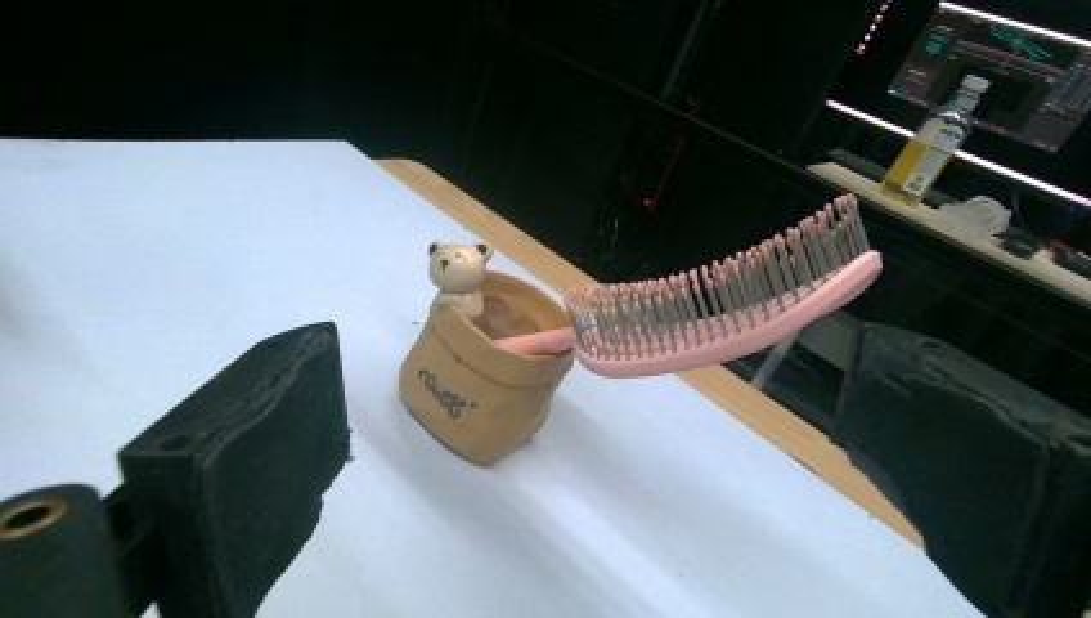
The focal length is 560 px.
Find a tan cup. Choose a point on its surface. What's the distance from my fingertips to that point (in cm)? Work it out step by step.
Where the fingertips would meet: at (588, 341), depth ≈ 11.2 cm
Tan cup: at (482, 379), depth ≈ 26.7 cm
Forward = object depth - fingertip depth = 26.7 - 11.2 = 15.5 cm
Right of the fingertips ≈ -3.8 cm
Down from the fingertips ≈ 2.7 cm
Distance = √(forward² + right² + down²) = √(15.5² + (-3.8)² + 2.7²) = 16.2 cm
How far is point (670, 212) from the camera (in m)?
2.012
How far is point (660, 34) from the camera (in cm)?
137.6
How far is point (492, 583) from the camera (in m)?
0.242
